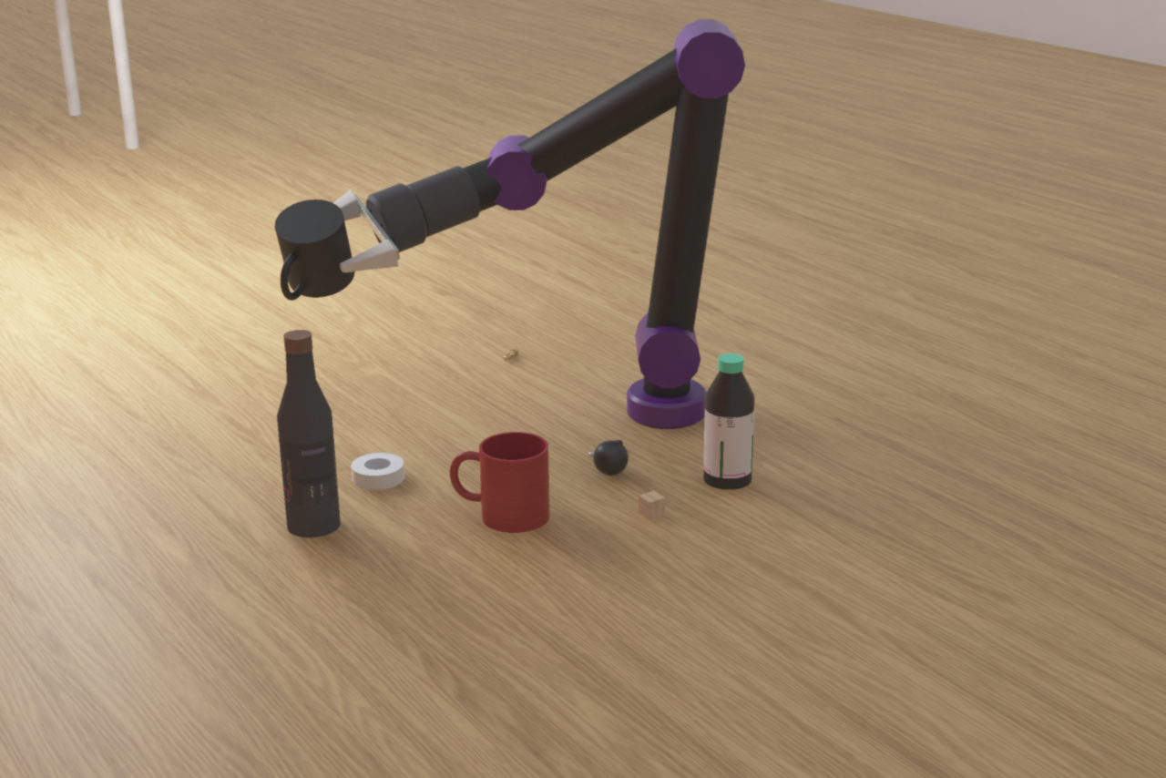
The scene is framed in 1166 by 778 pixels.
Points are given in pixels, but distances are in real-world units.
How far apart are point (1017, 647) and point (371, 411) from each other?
2.997 feet

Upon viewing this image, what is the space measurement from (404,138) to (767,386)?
152.9 cm

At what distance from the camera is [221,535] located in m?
1.772

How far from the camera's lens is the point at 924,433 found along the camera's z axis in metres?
2.005

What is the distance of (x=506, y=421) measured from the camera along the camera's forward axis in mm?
2051

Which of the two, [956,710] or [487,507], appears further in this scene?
[487,507]

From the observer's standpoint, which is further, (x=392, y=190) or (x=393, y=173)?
(x=393, y=173)

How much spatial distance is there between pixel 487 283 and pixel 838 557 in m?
1.003

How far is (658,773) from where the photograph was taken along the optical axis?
1365 mm

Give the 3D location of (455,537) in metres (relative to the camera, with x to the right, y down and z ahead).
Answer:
(-0.143, 0.165, 1.763)

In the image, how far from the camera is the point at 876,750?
1394 mm

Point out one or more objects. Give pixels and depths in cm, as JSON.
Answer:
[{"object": "bottle", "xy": [729, 426], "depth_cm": 183.2}]

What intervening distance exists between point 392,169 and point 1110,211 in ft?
4.552

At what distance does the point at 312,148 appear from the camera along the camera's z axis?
11.035 feet

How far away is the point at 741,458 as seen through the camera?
6.075ft

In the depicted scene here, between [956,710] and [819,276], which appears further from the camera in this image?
[819,276]

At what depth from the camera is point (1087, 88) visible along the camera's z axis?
3.821m

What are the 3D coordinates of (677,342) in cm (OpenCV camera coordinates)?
(11.8, -5.8, 198.3)
